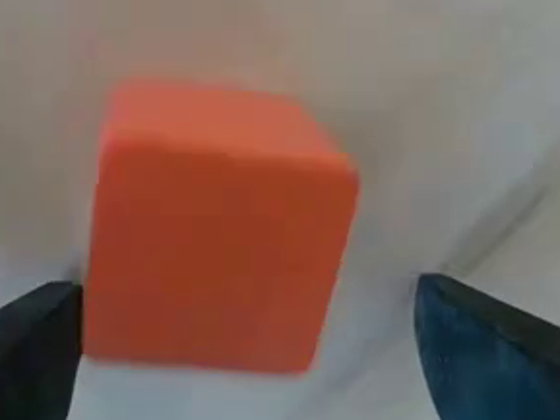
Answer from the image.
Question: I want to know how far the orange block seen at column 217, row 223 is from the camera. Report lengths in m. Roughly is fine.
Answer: The orange block seen at column 217, row 223 sits about 0.07 meters away.

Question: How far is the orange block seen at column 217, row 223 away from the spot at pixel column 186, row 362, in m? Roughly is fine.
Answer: My estimate is 0.02 meters.

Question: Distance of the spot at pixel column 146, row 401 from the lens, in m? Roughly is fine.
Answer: 0.11 meters from the camera.

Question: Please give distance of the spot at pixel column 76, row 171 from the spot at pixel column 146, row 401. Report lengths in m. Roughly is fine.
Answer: Roughly 0.05 meters in a straight line.

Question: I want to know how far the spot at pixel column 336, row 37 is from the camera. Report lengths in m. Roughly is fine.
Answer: It's about 0.09 meters away.

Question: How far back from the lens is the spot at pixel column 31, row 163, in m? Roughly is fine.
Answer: About 0.09 meters from the camera.

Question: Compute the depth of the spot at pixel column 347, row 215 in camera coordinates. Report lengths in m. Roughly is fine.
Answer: 0.08 meters.

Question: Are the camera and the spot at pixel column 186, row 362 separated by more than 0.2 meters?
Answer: no

